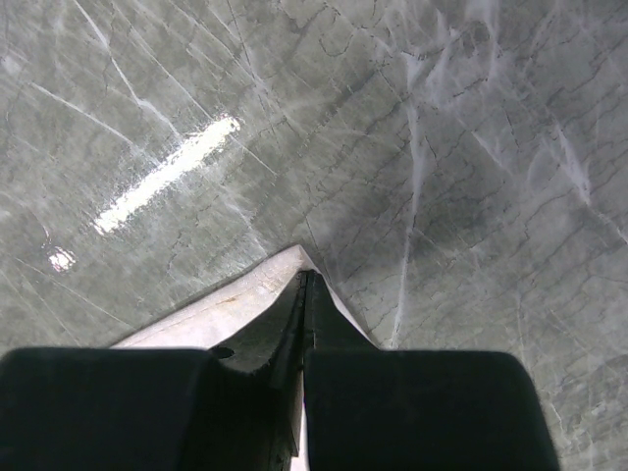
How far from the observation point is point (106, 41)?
11.7cm

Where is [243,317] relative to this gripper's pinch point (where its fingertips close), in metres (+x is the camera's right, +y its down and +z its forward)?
(-0.027, 0.017, 0.013)

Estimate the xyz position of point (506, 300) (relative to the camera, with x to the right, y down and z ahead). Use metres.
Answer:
(0.073, 0.027, 0.152)

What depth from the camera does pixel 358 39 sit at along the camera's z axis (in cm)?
11.3

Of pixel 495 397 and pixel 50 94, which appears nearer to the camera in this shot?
pixel 495 397

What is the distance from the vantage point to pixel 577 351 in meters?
0.162

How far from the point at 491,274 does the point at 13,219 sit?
0.604 ft

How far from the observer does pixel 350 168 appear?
131 mm

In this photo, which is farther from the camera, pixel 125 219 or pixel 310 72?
pixel 125 219

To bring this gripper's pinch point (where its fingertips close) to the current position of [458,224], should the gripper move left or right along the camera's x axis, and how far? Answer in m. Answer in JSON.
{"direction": "right", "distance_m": 0.054}

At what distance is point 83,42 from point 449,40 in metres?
0.111

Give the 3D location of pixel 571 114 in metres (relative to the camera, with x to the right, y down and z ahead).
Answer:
(0.078, -0.037, 0.120)

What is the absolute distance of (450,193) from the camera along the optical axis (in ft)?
0.437

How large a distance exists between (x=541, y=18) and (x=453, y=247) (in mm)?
76

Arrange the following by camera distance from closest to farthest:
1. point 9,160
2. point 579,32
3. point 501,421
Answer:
point 501,421, point 579,32, point 9,160

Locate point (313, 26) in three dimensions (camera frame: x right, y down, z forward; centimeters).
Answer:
(-0.2, -6.1, 11.2)

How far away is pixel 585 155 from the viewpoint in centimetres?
12.5

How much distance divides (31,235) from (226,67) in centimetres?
10.3

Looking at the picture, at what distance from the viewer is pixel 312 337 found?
85 mm

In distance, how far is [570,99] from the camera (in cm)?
11.8

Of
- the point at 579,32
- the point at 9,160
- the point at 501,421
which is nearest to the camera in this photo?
the point at 501,421

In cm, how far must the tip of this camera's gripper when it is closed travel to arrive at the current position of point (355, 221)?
3.0

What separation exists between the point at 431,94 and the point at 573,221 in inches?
2.74

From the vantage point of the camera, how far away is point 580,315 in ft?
0.504

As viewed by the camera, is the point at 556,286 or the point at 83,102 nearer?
the point at 83,102

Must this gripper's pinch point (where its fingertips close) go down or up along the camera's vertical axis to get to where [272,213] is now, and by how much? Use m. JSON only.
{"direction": "up", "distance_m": 0.026}

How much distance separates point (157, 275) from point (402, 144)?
0.107m
